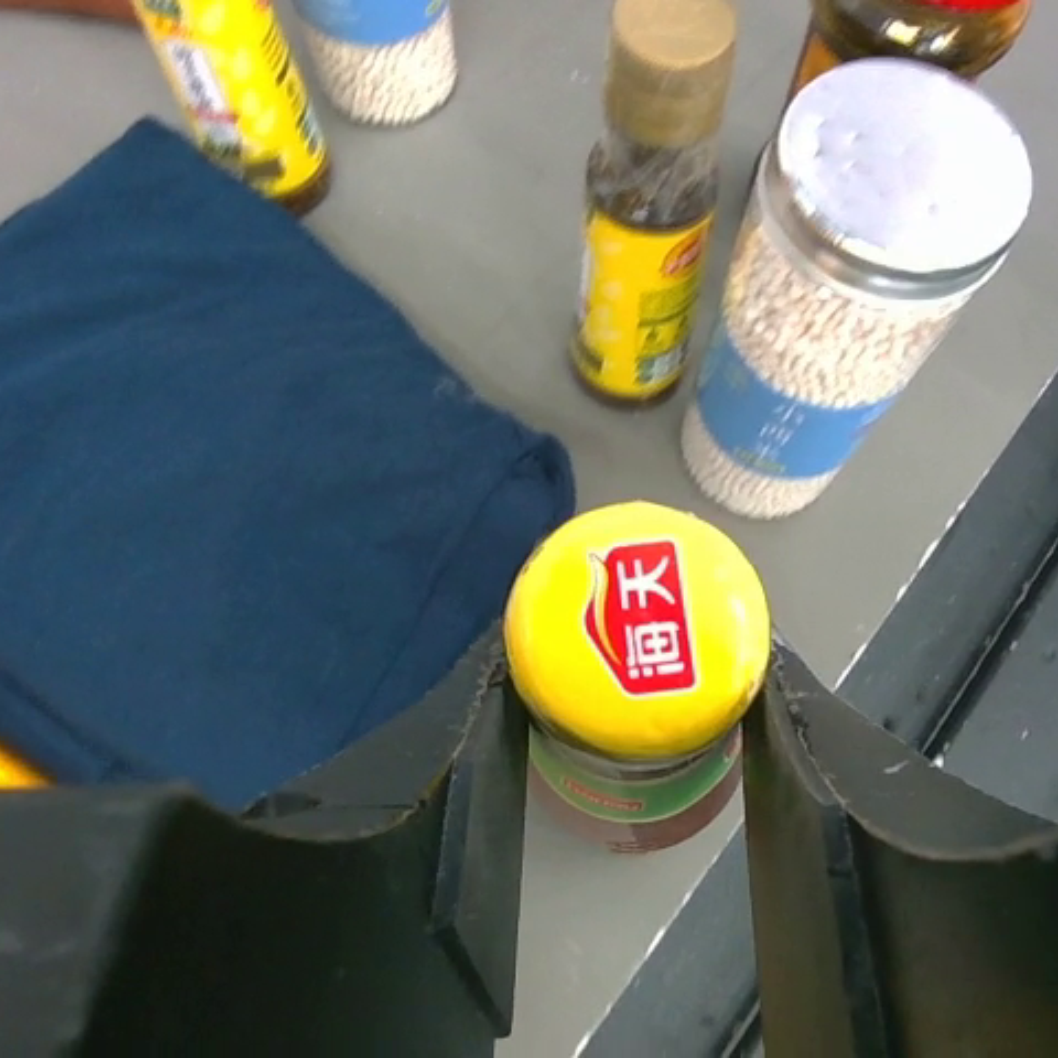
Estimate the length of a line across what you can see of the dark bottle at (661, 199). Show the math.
True size ≈ 3.4 cm
Endpoints: (586, 191), (713, 206)
Size in pixels = √((713 - 586)² + (206 - 191)²) = 128 px
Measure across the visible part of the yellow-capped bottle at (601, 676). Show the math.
True size ≈ 3.2 cm
Endpoints: (512, 676), (763, 676)
Size in pixels = 763 - 512 = 251 px
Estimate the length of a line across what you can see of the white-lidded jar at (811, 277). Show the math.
True size ≈ 5.5 cm
Endpoints: (739, 239), (938, 343)
Size in pixels = √((938 - 739)² + (343 - 239)²) = 225 px
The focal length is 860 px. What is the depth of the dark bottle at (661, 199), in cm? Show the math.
Distance = focal length · true size / size in pixels = 860 · 3.4 / 128 = 22.8 cm
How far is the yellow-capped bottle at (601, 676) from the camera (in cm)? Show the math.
Distance = focal length · true size / size in pixels = 860 · 3.2 / 251 = 11.0 cm
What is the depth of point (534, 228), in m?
0.350
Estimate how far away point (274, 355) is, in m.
0.274
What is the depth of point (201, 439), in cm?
26.1
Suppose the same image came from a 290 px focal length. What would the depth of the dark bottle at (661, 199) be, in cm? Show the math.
Distance = focal length · true size / size in pixels = 290 · 3.4 / 128 = 7.7 cm
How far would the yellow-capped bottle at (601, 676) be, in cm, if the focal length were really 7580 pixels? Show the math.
Distance = focal length · true size / size in pixels = 7580 · 3.2 / 251 = 96.6 cm
